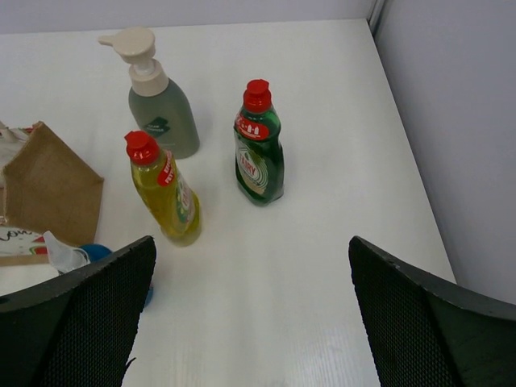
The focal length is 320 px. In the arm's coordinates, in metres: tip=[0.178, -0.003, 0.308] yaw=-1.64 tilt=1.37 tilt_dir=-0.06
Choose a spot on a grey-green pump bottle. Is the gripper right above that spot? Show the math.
Grey-green pump bottle: at (158, 102)
Spot straight below the gripper: (254, 320)
Offset right in the picture ≈ -0.128 m
Offset up in the picture ≈ 0.253 m
Picture right, in the arm's axes = (cos(yaw), sin(yaw)) = (cos(-1.64), sin(-1.64)) = (-0.069, -0.998)
Picture up, in the arm's axes = (-sin(yaw), cos(yaw)) = (0.998, -0.069)
Move = offset right × picture right + offset up × picture up = -0.128 × (-0.069, -0.998) + 0.253 × (0.998, -0.069) = (0.261, 0.110) m
Target = tip + move = (0.178, -0.003) + (0.261, 0.110) = (0.439, 0.107) m
Distance to move = √(0.261² + 0.110²) = 0.283 m
Lined up (within 0.02 m)? 0.283 ≥ 0.02, so no
